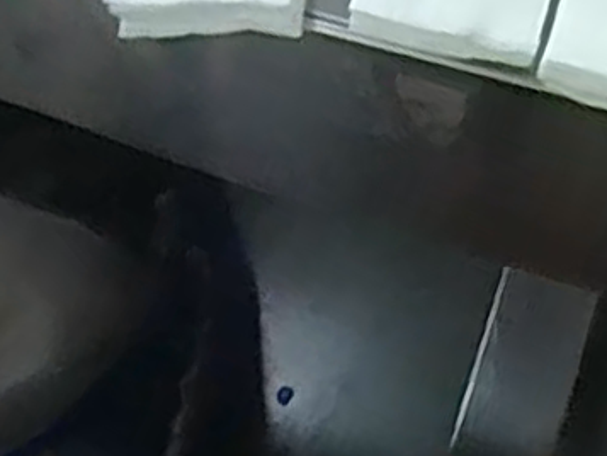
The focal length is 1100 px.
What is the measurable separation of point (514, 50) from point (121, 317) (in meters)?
0.61

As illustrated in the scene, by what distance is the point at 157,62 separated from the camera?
0.93 m

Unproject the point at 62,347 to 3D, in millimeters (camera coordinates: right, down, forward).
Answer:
(-202, 100, 923)

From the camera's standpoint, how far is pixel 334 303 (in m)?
1.32

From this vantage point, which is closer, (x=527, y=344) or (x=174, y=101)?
(x=174, y=101)

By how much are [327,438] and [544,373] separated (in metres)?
0.30

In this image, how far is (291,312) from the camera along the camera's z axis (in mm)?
1342

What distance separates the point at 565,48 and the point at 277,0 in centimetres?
10.7

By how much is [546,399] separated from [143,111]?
52.8 cm

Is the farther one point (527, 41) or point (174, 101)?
point (174, 101)

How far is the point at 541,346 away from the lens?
1155 millimetres

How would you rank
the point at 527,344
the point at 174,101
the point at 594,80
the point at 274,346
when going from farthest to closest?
the point at 274,346 → the point at 527,344 → the point at 174,101 → the point at 594,80

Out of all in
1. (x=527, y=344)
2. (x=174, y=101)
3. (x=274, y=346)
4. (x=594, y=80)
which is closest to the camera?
(x=594, y=80)

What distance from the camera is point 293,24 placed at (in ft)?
1.36

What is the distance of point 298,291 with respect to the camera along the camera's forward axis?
4.389 feet

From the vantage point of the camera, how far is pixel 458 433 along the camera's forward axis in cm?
114.5

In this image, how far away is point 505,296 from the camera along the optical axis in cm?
116.5

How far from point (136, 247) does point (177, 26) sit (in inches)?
21.58

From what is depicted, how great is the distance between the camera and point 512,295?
3.816ft

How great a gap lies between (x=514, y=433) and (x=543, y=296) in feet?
0.47

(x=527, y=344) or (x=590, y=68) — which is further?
(x=527, y=344)

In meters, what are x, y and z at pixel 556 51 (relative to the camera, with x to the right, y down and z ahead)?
(0.093, -0.064, 0.402)

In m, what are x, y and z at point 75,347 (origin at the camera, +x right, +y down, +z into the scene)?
(-0.192, 0.101, 0.929)
